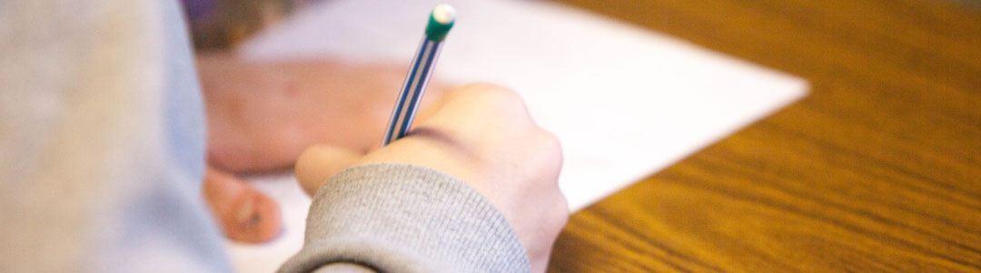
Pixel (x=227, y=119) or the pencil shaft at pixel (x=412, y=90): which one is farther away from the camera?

pixel (x=227, y=119)

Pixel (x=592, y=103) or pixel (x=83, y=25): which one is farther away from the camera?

pixel (x=592, y=103)

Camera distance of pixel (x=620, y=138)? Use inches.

29.1

